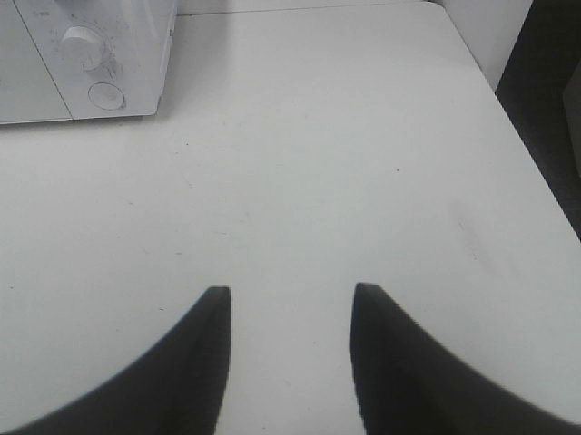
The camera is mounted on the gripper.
[INFO] the round button at (105, 95) vertical misalignment, end effector frame (cm): 0.4 up
[INFO] the round button at (105, 95) approach depth from the gripper tips (cm): 39.8
